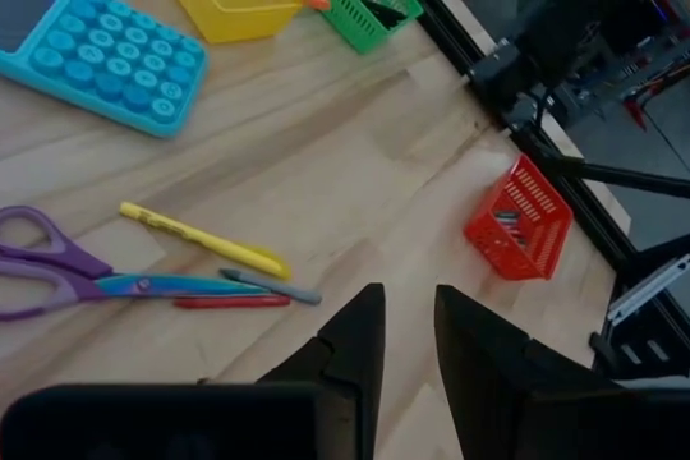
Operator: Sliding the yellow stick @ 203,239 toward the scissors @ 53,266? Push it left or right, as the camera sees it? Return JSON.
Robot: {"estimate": "left"}
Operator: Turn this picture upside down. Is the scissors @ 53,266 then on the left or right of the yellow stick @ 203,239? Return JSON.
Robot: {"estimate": "right"}
